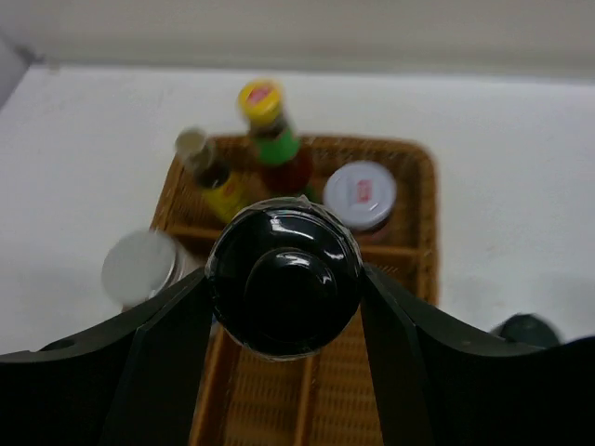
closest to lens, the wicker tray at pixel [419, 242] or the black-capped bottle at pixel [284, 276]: black-capped bottle
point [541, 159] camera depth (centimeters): 42
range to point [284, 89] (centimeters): 53
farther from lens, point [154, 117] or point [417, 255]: point [154, 117]
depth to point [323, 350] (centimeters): 36
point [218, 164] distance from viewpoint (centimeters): 33
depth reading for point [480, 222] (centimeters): 40
